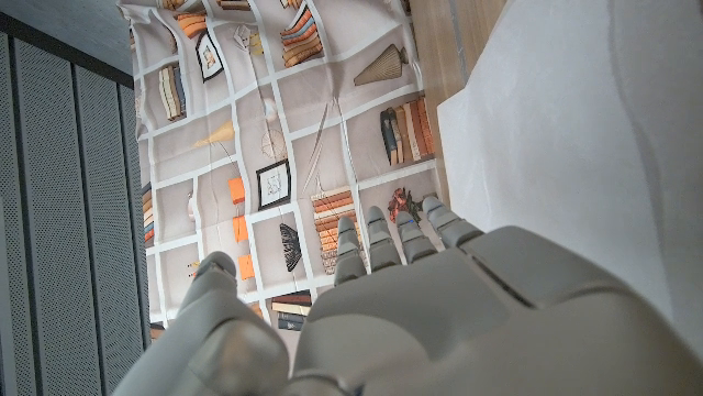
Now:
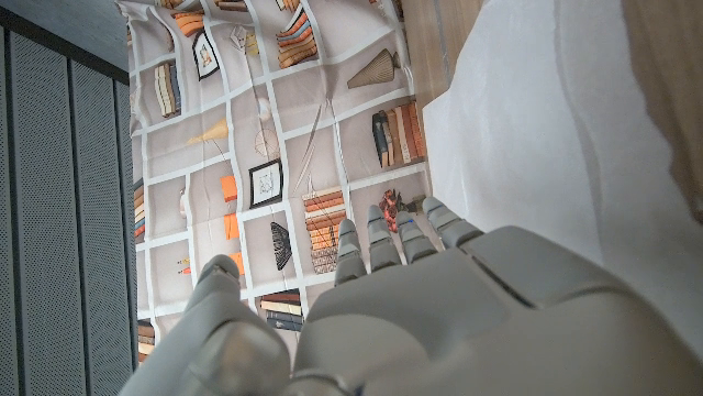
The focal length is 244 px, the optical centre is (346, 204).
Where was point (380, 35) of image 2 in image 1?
[387, 30]
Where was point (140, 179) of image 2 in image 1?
[147, 184]
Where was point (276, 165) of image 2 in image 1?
[283, 166]
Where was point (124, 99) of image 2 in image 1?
[129, 104]
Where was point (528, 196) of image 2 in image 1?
[570, 203]
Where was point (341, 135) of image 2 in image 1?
[348, 134]
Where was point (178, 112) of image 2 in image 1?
[183, 115]
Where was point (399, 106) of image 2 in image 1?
[407, 102]
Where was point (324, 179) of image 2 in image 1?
[333, 179]
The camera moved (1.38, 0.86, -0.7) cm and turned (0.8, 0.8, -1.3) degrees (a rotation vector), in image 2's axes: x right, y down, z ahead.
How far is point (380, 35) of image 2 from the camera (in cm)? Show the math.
Same point in image 1: (387, 30)
Lens distortion: small, but non-square pixels can throw off triangulation
Depth by eye ~ 60.0 cm
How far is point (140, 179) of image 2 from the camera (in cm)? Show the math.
Same point in image 1: (147, 184)
Lens distortion: small
Without the rotation = (147, 184) rotated by (-0.8, -0.8, 1.3) degrees = (142, 183)
Disparity in y = 183 - 179 = 4 px, too small to triangulate
Depth by eye ~ 73.8 cm
